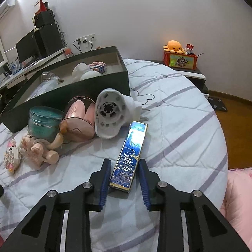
Any idea how wide the long shiny blue foil-printed carton @ x=128, y=155 is?
Answer: Approximately 1.9 centimetres.
the depth at the long shiny blue foil-printed carton @ x=128, y=155?
Answer: Approximately 11.3 centimetres.
